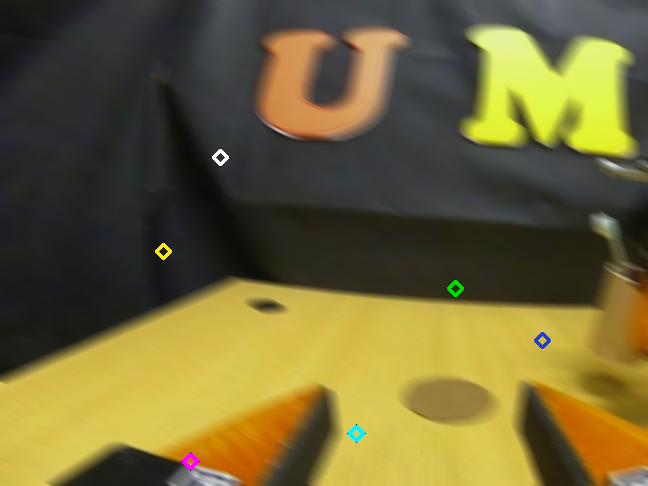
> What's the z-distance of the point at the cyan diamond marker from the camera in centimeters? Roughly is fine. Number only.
27
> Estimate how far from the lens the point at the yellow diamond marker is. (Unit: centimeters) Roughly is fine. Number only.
74
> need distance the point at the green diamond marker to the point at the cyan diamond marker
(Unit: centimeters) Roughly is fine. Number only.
46
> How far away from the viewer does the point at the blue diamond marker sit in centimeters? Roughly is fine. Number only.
46
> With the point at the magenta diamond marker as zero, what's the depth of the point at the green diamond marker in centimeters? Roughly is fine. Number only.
57
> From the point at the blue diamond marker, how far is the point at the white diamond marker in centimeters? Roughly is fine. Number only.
67
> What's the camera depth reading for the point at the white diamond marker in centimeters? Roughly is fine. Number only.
72
